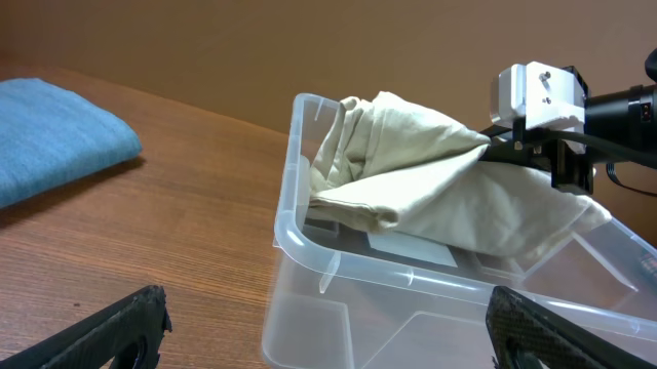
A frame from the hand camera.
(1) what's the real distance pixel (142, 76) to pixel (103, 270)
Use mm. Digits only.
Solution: 397
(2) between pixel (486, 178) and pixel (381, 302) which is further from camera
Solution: pixel (486, 178)
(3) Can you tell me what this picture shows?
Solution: A black and silver robotic gripper is at a cream cloth in a clear plastic bin, with a blue cloth lying off to the left.
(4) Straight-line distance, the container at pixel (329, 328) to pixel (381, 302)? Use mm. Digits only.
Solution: 42
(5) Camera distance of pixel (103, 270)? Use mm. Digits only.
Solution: 268
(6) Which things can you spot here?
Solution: There's a clear plastic bin, a cream cloth, a folded blue cloth, a black and silver robotic arm or gripper with a cable, and two dark gripper fingers at the bottom edge.
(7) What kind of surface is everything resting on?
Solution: A brown wood-grain tabletop.
